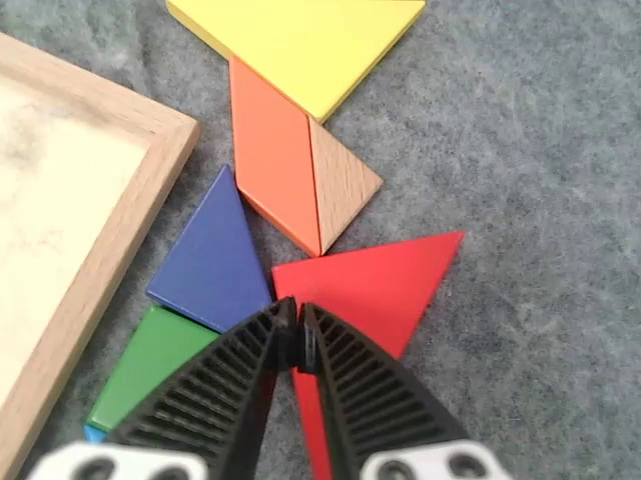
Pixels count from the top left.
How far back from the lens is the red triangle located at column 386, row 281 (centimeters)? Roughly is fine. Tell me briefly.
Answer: Looks like 15 centimetres.
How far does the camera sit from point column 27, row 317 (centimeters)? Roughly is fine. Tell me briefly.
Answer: 13 centimetres.
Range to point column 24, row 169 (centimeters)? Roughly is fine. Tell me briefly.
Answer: Maybe 14 centimetres.
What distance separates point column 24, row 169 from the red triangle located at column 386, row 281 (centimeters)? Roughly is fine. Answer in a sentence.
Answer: It's about 12 centimetres.
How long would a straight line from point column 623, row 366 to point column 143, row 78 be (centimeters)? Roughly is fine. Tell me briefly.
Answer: ~20 centimetres
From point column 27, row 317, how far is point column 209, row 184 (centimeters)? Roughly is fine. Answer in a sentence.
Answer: I get 7 centimetres.
